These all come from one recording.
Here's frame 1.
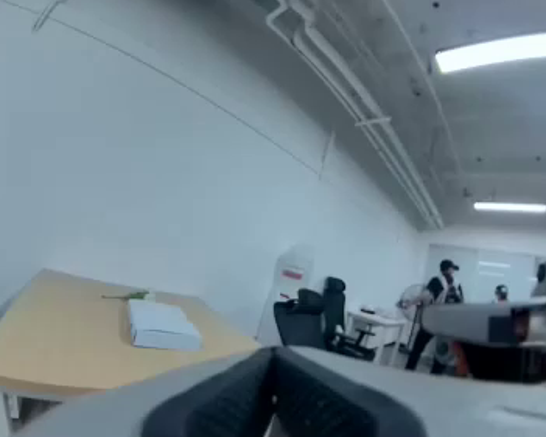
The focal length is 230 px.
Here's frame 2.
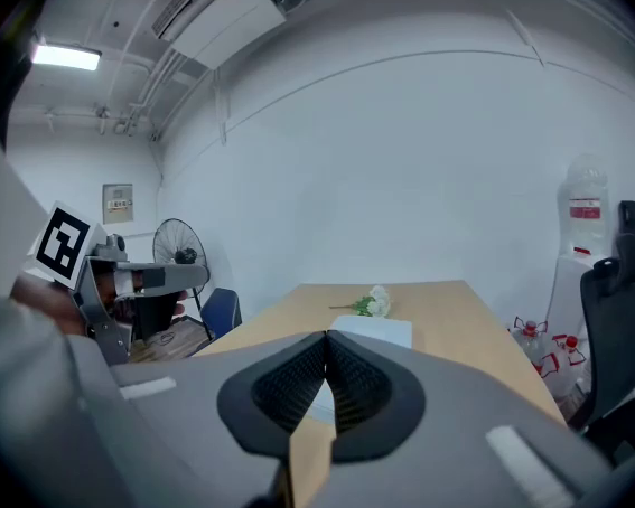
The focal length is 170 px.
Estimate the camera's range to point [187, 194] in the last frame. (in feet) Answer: 5.7 feet
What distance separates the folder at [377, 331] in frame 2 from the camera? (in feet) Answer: 1.4 feet
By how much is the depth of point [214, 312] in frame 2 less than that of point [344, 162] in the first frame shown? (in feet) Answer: 5.8 feet
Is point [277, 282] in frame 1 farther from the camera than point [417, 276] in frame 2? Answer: yes
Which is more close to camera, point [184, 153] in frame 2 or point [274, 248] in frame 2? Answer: point [274, 248] in frame 2
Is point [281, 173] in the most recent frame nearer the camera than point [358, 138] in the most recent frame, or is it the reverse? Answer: point [358, 138] in the most recent frame
